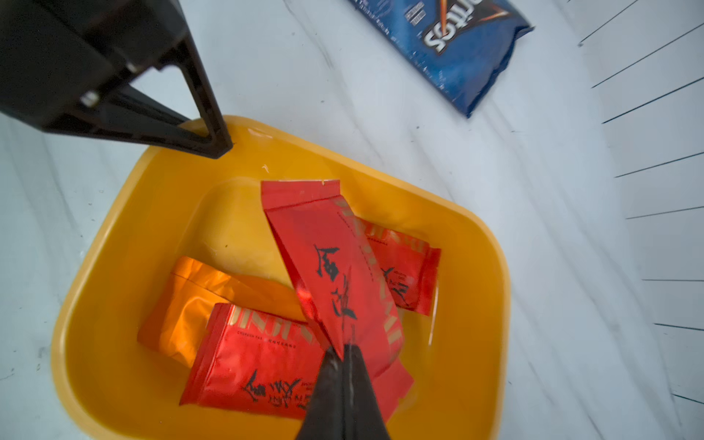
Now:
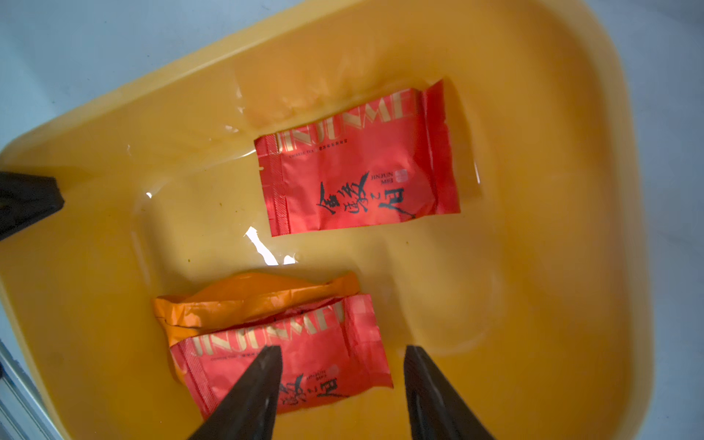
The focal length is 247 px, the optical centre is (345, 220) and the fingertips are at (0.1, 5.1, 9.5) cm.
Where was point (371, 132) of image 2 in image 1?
[402, 249]
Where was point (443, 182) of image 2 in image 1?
[425, 295]
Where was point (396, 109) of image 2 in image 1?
[419, 248]
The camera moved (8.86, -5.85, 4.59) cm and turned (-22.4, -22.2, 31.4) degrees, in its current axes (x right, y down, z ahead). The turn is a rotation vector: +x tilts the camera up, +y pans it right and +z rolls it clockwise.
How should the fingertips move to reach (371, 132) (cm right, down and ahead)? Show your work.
Match in image 1: (402, 249)
Lens distortion: small
Without the rotation = (402, 249) rotated by (22.4, 22.2, -31.4) degrees = (502, 75)
Parallax in x = 502 - 371 = 131 px
Pixels from centre = 502 - 345 = 157 px
Depth = (focal length × move right - pixels from centre × move ahead) / parallax = (247 × 8.86 - 157 × 4.59) / 131 = (2188.42 - 720.63) / 131 = 1467.79 / 131 = 11.2 cm
Right of the camera ≈ 1.2 cm
Down from the camera ≈ -3.7 cm
Offset = (right, down, depth) - fingertips = (1.2, -3.7, 11.2) - (0.1, 5.1, 9.5) = (1.1, -8.8, 1.7) cm
Is that point where the fingertips would close? no
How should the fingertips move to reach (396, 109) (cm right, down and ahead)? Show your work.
Match in image 1: (419, 248)
Lens distortion: small
Without the rotation = (419, 248) rotated by (22.4, 22.2, -31.4) degrees = (525, 58)
Parallax in x = 525 - 396 = 129 px
Pixels from centre = 525 - 345 = 180 px
Depth = (focal length × move right - pixels from centre × move ahead) / parallax = (247 × 8.86 - 180 × 4.59) / 129 = (2188.42 - 826.2) / 129 = 1362.22 / 129 = 10.6 cm
Right of the camera ≈ 2.2 cm
Down from the camera ≈ -4.4 cm
Offset = (right, down, depth) - fingertips = (2.2, -4.4, 10.6) - (0.1, 5.1, 9.5) = (2.1, -9.5, 1.1) cm
Is that point where the fingertips would close? no
